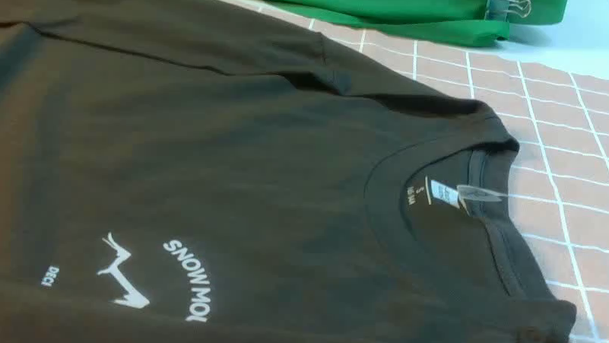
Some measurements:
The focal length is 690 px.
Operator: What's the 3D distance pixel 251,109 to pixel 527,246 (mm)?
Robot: ~205 millimeters
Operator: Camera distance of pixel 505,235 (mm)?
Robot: ~393 millimeters
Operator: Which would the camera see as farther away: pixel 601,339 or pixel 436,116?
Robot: pixel 436,116
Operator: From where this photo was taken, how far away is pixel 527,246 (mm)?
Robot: ~388 millimeters
